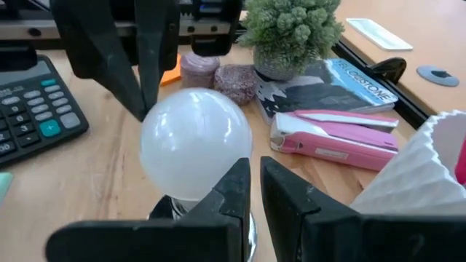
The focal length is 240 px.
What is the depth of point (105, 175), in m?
0.254
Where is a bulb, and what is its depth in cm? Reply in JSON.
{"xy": [196, 135], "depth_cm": 10.3}
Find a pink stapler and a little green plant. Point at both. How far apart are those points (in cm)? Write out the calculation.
Pink stapler: pixel (345, 137), depth ≈ 28.1 cm
Little green plant: pixel (295, 30), depth ≈ 29.4 cm
Gap across the image ≈ 14.5 cm
Depth gap = 29.4 − 28.1 = 1.3 cm
Total distance = √(gap across the image² + depth gap²) = √(14.5² + 1.3²) = 14.6 cm
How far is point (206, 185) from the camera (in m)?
0.104
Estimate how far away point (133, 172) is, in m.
0.260
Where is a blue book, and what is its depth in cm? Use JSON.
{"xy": [333, 87], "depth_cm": 39.3}
